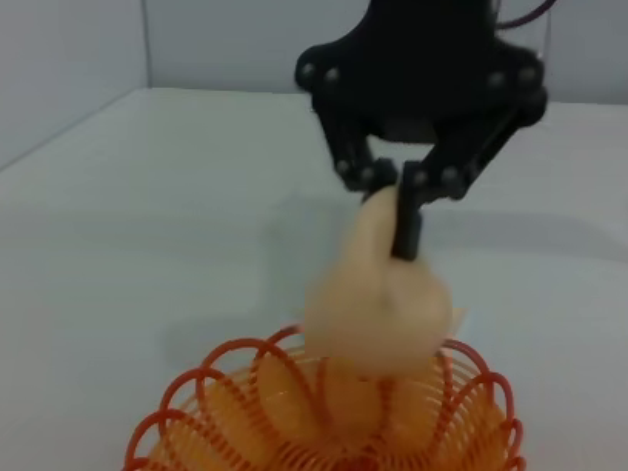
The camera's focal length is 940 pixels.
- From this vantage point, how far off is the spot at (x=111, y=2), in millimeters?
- 855 millimeters
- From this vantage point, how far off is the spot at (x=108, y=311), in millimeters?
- 514 millimeters
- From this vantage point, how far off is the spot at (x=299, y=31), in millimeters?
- 898 millimeters
